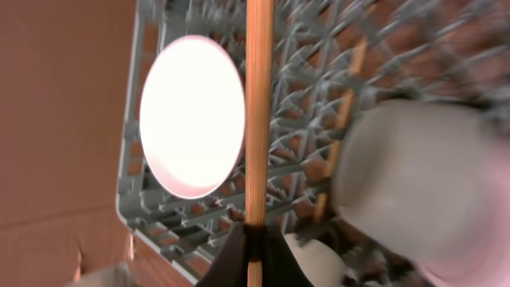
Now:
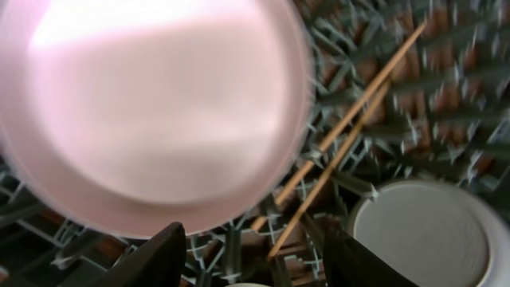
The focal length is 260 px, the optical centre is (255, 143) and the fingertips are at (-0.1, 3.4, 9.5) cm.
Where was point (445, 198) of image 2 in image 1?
[386, 113]
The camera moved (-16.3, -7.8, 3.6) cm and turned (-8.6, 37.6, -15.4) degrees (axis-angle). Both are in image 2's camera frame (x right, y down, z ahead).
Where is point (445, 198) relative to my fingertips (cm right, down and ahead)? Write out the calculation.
Same point in image 1: (386, 113)
Lens distortion: small
Without the rotation = (386, 113) rotated by (8.6, -37.6, 15.4) degrees = (216, 88)
Shift in x = 216 - 445 = -229 px
Pixels from centre = 216 - 255 = -39 px
Depth = (focal length * move right - pixels from centre * move ahead) / shift = (260 * (-16.3) - (-39) * 3.6) / (-229) = (-4238 - (-140.4)) / (-229) = -4097.6 / (-229) = 17.9 cm
Right of the camera = (x - centre x) * depth / focal length = (445 - 255) * 17.9 / 260 = 13.1 cm
Down from the camera = (y - centre y) * depth / focal length = (198 - 143) * 17.9 / 260 = 3.8 cm
Offset = (right, down, depth) - fingertips = (13.1, 3.8, 17.9) - (-0.1, 3.4, 9.5) = (13.2, 0.4, 8.4) cm
Would closing now pinch that exact spot? no
